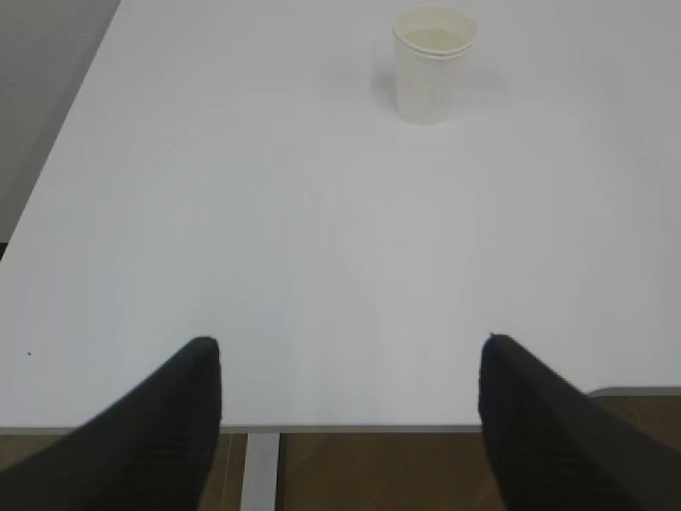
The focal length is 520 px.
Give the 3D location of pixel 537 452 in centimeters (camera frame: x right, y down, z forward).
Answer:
(3.3, 3.6, 8.8)

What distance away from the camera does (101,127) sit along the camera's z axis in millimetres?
499

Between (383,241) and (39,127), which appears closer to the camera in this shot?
(383,241)

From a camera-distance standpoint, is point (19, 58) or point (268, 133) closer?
point (268, 133)

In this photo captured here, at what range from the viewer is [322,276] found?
0.401m

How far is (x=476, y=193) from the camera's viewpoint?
0.449m

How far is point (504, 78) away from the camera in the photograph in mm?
541

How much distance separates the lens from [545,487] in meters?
0.085

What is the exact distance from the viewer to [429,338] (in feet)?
1.215

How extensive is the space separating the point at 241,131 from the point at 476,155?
0.720 feet

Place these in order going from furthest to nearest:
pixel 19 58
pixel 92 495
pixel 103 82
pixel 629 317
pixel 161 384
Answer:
pixel 19 58 → pixel 103 82 → pixel 629 317 → pixel 161 384 → pixel 92 495

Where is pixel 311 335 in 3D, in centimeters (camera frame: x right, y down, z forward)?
(-2.1, 6.9, 37.1)

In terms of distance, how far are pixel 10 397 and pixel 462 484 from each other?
79.3 cm

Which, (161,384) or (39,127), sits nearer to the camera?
(161,384)

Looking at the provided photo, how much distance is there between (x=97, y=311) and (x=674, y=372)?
15.88 inches

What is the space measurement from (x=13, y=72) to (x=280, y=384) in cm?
75.0

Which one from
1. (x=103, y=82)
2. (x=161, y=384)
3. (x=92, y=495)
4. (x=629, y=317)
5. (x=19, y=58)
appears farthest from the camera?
(x=19, y=58)

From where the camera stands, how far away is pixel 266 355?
0.363m

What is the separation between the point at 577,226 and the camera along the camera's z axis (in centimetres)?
42.8

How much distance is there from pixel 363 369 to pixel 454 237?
135 millimetres

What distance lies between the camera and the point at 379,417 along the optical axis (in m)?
0.338

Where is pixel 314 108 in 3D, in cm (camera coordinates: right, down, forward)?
(-2.6, -12.8, 51.5)

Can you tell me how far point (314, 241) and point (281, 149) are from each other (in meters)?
0.109
